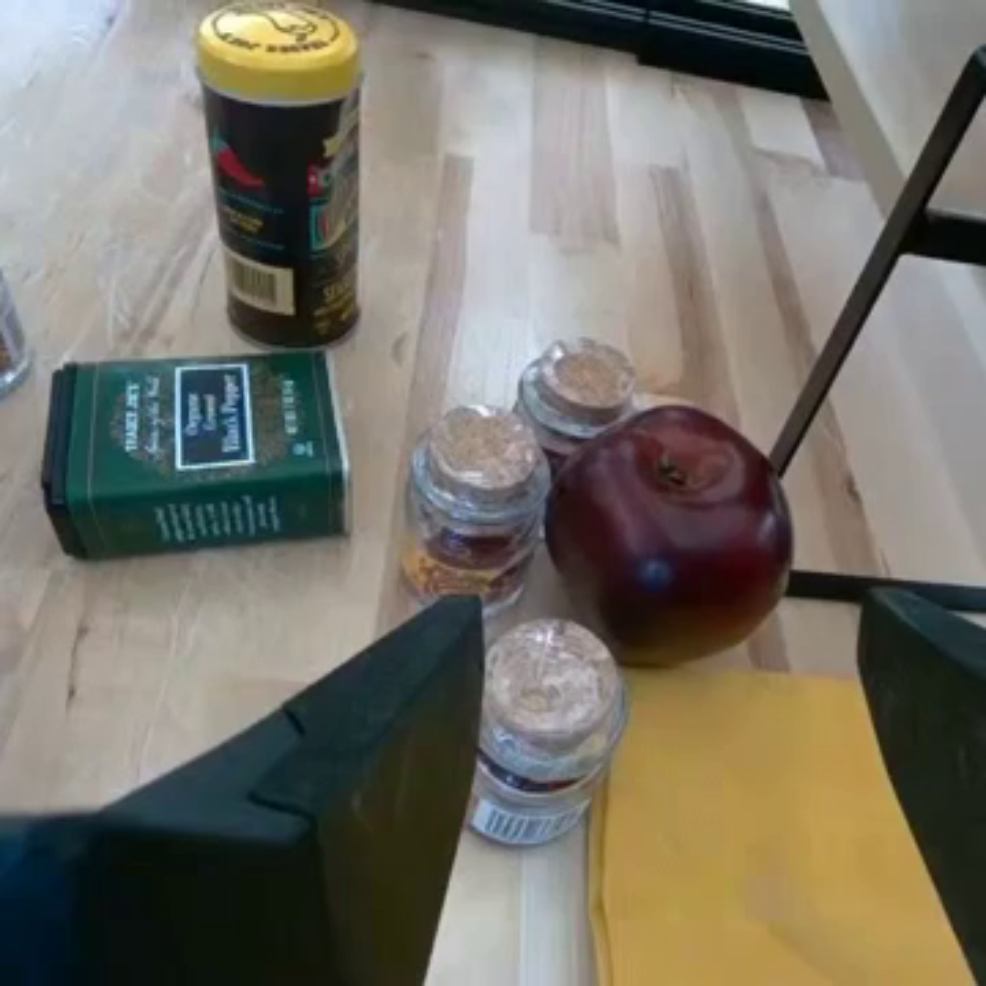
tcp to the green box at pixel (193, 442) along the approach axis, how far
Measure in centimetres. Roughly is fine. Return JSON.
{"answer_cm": 15}
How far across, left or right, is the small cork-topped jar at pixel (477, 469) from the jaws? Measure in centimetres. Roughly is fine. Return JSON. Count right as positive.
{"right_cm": -4}
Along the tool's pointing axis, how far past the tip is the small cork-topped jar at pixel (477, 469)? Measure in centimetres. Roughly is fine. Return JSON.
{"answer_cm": 13}
